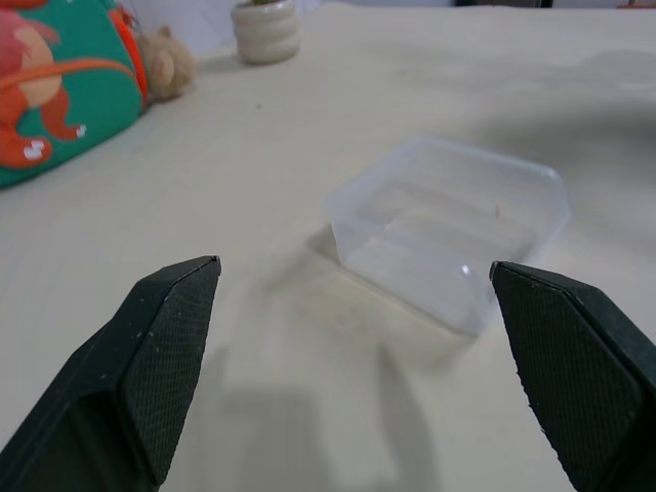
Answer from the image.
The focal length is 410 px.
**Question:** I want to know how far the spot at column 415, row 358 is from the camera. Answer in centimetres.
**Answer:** The depth of the spot at column 415, row 358 is 18.5 cm.

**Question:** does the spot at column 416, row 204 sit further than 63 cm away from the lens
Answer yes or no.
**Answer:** no

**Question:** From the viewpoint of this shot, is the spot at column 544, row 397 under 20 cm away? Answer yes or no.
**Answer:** yes

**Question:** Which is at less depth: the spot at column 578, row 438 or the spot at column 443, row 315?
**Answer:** Between the spot at column 578, row 438 and the spot at column 443, row 315, the one closer to the camera is the spot at column 578, row 438.

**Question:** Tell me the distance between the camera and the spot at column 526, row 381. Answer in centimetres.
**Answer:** Seen from the camera, the spot at column 526, row 381 lies at a depth of 8.6 cm.

